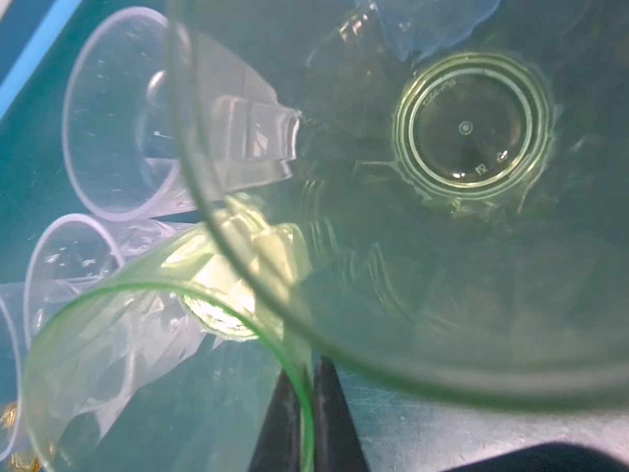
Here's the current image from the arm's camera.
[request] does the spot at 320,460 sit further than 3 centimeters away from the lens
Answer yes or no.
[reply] Yes
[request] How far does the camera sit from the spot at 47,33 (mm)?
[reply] Around 310 millimeters.
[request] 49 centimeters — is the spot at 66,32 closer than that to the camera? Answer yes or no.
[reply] Yes
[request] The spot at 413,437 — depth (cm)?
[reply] 18.8 centimeters.
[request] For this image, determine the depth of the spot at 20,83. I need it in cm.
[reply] The depth is 34.1 centimeters.
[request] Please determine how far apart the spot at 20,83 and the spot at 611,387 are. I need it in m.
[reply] About 0.514 meters.
